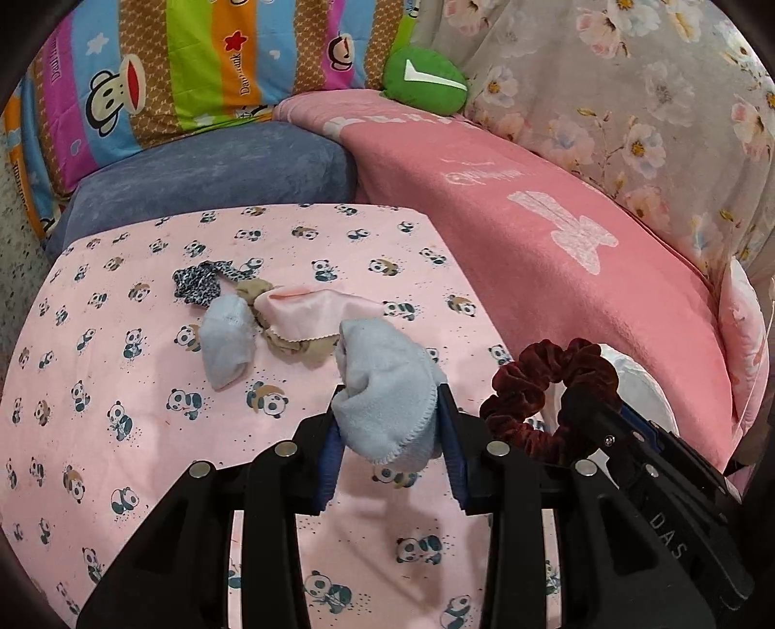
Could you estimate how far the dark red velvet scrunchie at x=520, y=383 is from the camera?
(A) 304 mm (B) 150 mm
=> B
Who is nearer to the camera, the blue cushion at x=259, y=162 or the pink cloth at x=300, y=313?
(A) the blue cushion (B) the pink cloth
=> B
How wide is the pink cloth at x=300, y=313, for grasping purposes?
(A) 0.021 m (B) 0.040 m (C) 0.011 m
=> B
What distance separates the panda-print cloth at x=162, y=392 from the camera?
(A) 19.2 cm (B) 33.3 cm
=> A
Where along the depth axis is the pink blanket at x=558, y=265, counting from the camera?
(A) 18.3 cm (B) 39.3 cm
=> B
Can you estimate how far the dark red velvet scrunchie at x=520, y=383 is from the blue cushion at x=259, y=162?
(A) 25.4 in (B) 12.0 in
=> A
